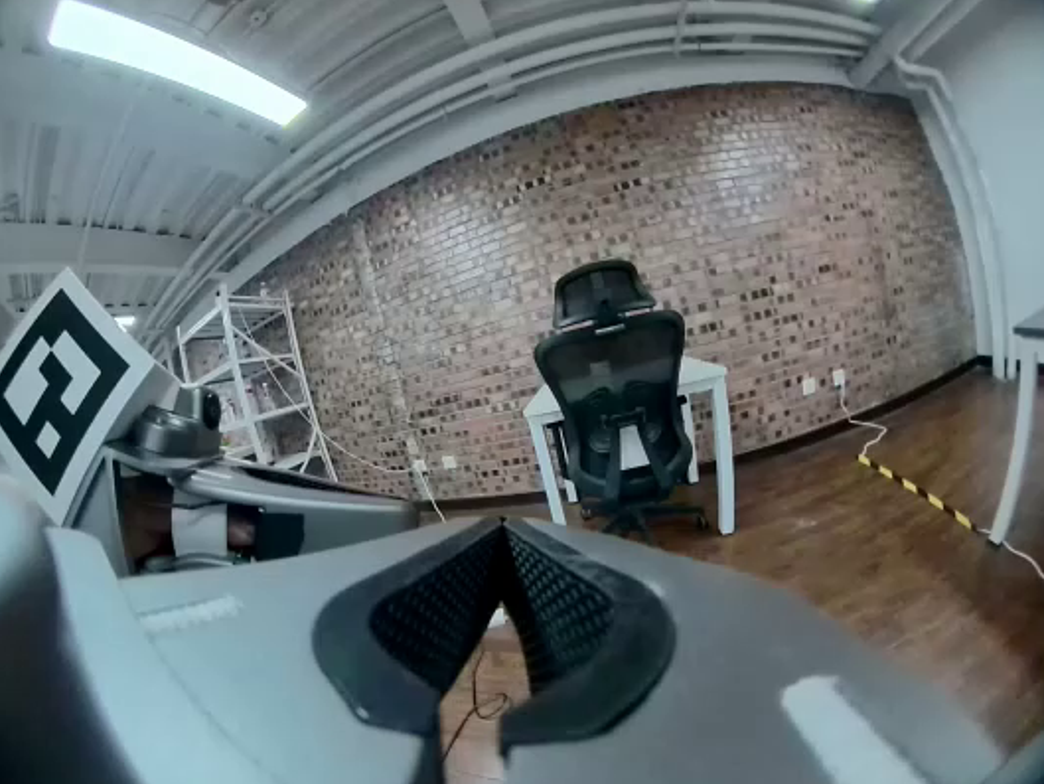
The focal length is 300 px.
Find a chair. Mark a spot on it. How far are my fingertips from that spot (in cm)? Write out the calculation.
Where the fingertips would meet: at (491, 510), depth ≈ 10.7 cm
Chair: at (616, 397), depth ≈ 104.4 cm
Forward = object depth - fingertip depth = 104.4 - 10.7 = 93.7 cm
Right of the fingertips ≈ 39.7 cm
Down from the fingertips ≈ 4.4 cm
Straight-line distance = √(forward² + right² + down²) = √(93.7² + 39.7² + 4.4²) = 101.9 cm
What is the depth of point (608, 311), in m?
0.87
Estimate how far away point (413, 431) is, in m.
1.99
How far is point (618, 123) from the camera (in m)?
1.41
